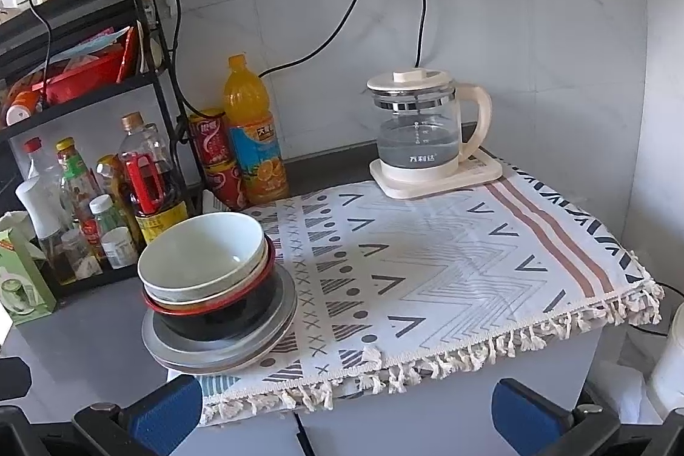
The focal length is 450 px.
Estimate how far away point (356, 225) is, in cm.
73.8
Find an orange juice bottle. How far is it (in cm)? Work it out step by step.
Location: (254, 131)
Endpoints: (229, 134), (275, 124)
Span in the image = √((275 − 229)² + (134 − 124)²) = 47 px
True span ≈ 8.5 cm
Distance from the camera = focal length × true span / span in the image = 450 × 8.5 / 47 = 81.4 cm
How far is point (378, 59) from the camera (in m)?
0.825
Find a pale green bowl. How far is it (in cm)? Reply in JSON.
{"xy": [202, 256], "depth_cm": 56.0}
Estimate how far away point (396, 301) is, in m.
0.580
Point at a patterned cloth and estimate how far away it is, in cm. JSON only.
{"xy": [453, 270], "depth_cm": 61.1}
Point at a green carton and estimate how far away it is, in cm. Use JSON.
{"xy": [13, 280], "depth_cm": 62.3}
